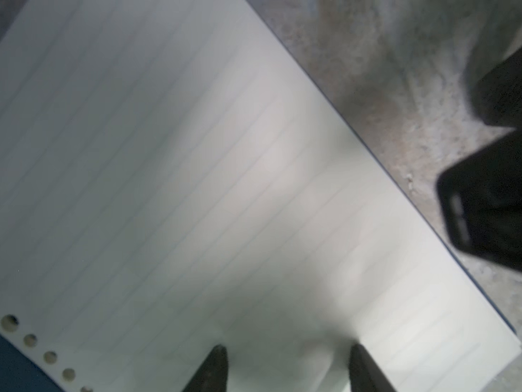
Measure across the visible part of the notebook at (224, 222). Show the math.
True size ≈ 15.4 cm
Edge pixels: (45, 372), (345, 123)
Size in pixels = √((345 − 45)² + (372 − 123)²) = 390 px
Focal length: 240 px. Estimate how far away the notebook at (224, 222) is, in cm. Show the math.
Distance from the camera = focal length × true size / size in pixels = 240 × 15.4 / 390 = 9.5 cm
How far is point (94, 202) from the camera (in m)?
0.088
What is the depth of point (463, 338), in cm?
9.6
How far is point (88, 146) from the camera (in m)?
0.085
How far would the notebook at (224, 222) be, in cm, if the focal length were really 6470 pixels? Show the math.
Distance from the camera = focal length × true size / size in pixels = 6470 × 15.4 / 390 = 255.5 cm
